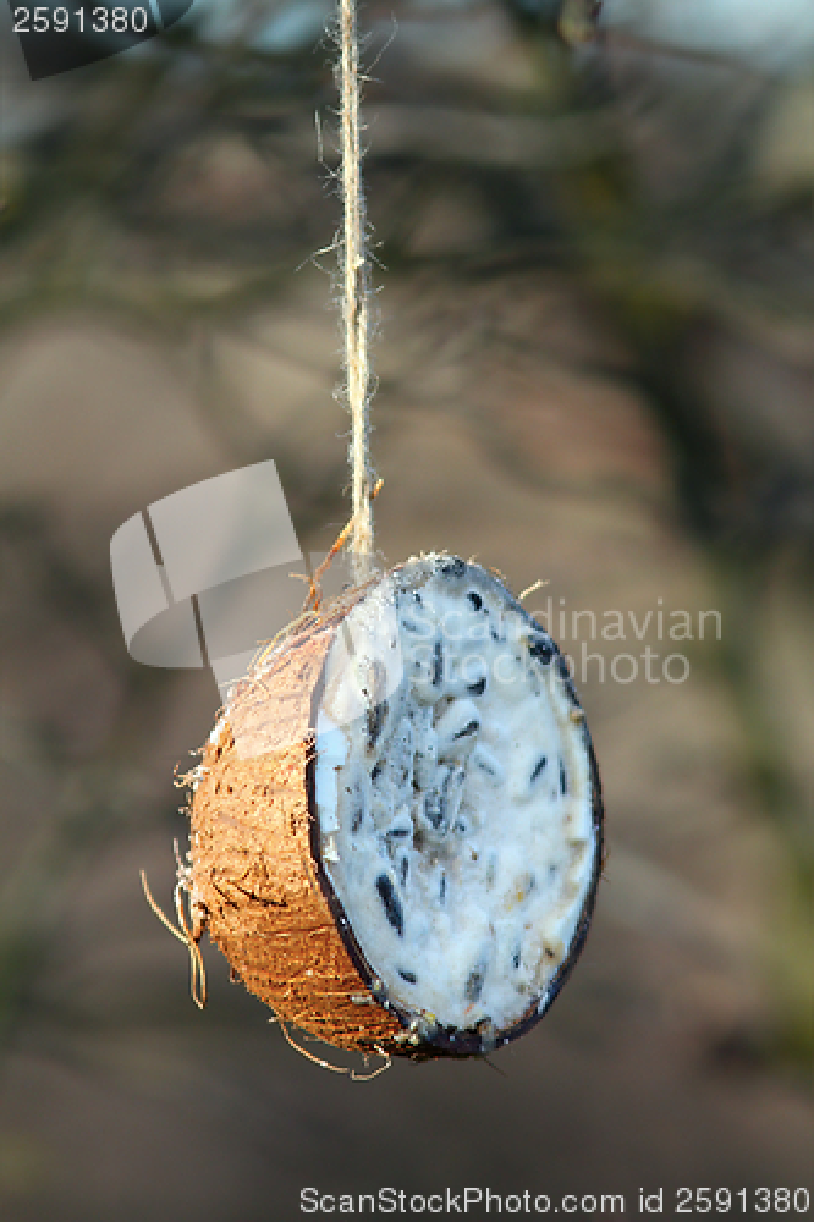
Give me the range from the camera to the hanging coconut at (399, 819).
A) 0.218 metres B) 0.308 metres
B
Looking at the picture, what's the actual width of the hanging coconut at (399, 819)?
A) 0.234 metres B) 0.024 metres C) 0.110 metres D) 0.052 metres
C
